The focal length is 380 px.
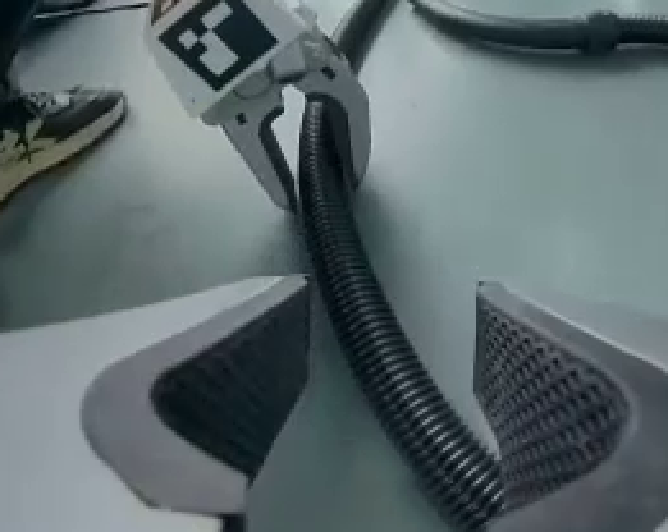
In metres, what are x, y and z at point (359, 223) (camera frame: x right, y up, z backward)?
(0.021, 0.034, -0.330)

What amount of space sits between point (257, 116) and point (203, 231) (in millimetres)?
144

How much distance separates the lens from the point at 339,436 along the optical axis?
0.864 ft

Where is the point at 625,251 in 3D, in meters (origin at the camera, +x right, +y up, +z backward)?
(0.215, -0.006, -0.254)

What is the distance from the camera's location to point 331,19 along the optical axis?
0.527m

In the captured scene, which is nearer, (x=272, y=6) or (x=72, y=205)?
(x=272, y=6)

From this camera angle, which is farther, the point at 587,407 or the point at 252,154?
the point at 252,154

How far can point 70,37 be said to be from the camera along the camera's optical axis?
2.523 ft

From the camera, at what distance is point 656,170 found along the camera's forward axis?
0.271 m

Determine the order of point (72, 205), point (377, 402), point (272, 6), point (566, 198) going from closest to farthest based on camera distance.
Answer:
point (272, 6), point (377, 402), point (566, 198), point (72, 205)

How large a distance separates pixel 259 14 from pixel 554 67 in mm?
351

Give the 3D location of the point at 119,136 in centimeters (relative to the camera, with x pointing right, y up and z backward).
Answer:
(-29.2, 15.0, -47.8)

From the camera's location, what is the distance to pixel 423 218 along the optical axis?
12.41 inches

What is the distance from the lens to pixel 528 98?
0.344m

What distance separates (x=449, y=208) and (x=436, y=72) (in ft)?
0.630

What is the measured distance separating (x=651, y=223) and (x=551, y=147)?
4.42 inches

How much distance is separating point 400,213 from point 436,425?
0.169m

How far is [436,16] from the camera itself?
41.8cm

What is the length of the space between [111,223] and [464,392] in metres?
0.364

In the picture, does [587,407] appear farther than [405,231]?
No

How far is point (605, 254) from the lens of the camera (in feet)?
0.850

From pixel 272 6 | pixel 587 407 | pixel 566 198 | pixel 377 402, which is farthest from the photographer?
pixel 566 198

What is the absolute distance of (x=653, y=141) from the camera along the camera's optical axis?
281mm
